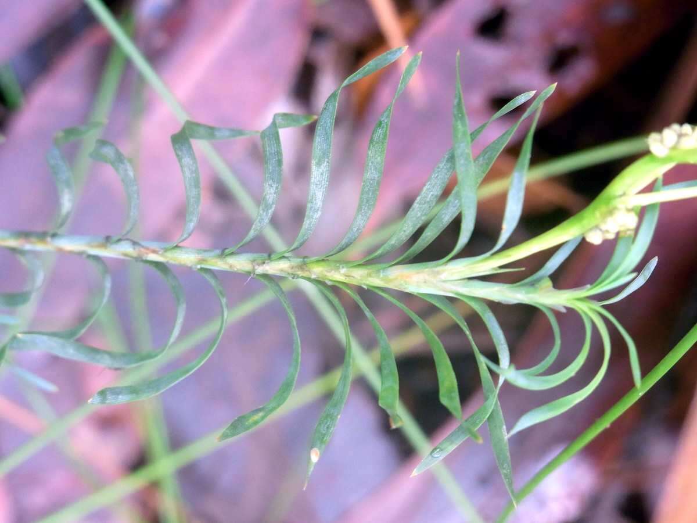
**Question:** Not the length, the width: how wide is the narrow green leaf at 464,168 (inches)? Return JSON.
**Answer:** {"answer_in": 0.1}

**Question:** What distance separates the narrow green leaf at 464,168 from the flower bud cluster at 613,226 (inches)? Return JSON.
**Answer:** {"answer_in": 0.8}

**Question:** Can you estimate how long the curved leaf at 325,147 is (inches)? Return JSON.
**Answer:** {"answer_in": 1.5}

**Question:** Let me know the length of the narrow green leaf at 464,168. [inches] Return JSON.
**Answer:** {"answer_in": 1.1}

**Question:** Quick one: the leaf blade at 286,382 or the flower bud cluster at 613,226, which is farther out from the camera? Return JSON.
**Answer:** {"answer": "leaf blade"}

